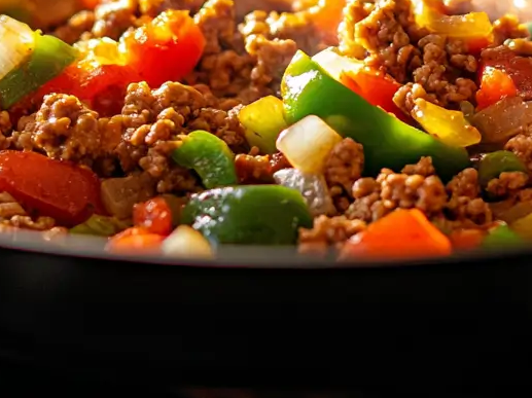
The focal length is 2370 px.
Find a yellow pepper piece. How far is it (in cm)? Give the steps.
Location: (445, 124)
Endpoints: (413, 106), (479, 142)
Span in pixels = √((479 - 413)² + (142 - 106)²) = 75 px
True span ≈ 1.8 cm
Distance from the camera = focal length × true span / span in pixels = 2370 × 1.8 / 75 = 56.9 cm
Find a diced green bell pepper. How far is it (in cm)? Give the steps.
Location: (363, 121)
Endpoints: (283, 77), (456, 172)
Span in pixels = √((456 - 283)² + (172 - 77)²) = 197 px
True span ≈ 4.6 cm
Distance from the camera = focal length × true span / span in pixels = 2370 × 4.6 / 197 = 55.3 cm
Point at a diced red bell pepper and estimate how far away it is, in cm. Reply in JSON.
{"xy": [39, 183], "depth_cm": 55.5}
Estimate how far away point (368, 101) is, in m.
0.575
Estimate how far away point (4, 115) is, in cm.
58.7
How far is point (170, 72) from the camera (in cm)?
60.7
